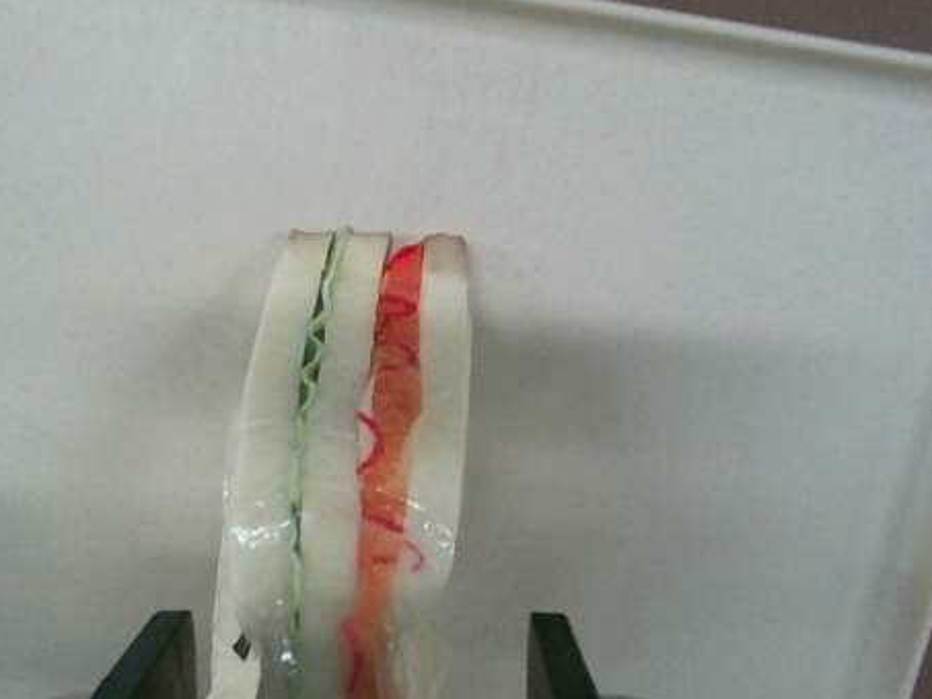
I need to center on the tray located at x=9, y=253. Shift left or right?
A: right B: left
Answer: B
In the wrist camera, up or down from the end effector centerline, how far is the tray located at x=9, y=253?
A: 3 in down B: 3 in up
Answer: B
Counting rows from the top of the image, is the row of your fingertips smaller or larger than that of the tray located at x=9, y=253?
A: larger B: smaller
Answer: A
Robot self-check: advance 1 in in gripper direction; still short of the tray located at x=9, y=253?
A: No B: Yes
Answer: B
